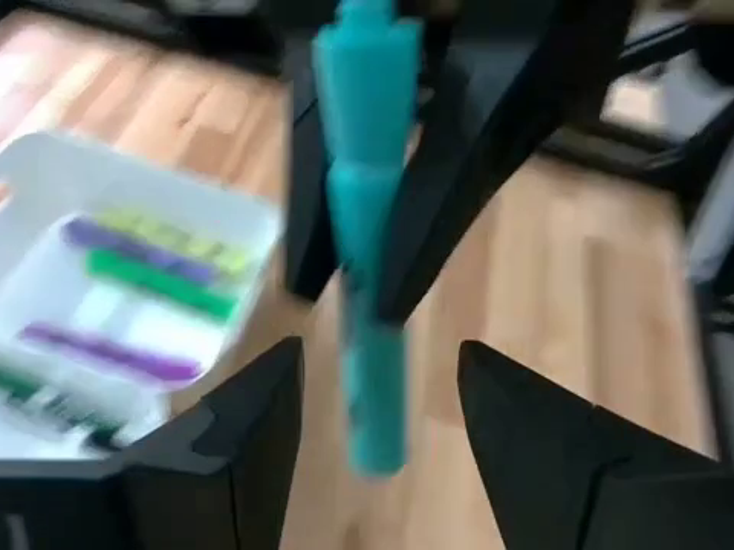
(1) Between pixel (132, 287) and the teal marker at (366, 229), how far is it, in centimetres? No need to be exact. Format: JSON
Solution: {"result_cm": 32}
(2) What is the distance between pixel (133, 413) and pixel (126, 262), measured point to point, in centimetres? No need to be exact. Format: JSON
Solution: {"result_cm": 12}
(3) From this vantage point, how far off is the teal marker at (366, 229), in centimetres? No need to be exact. Format: JSON
Solution: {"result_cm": 10}
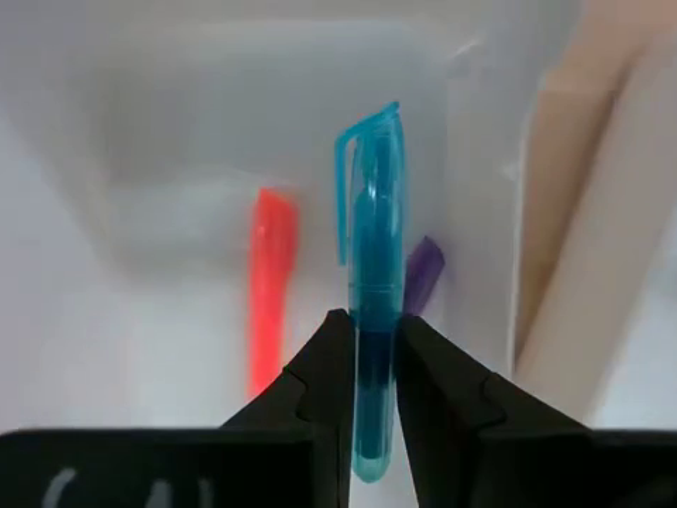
(4) Between the orange-red marker at (270, 282) and the purple marker at (423, 265), how far is it, in centimetres? No need to be exact. Format: JSON
Solution: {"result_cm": 6}
(5) What is the distance between the barrel at (371, 384) and pixel (153, 189), measured point to point, in centimetres? No need to be exact. Format: JSON
Solution: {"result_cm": 11}
(6) From this vantage point, how far off is the clipped cap at (368, 141), in centimetres? No need to be exact. Format: JSON
Solution: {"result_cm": 9}
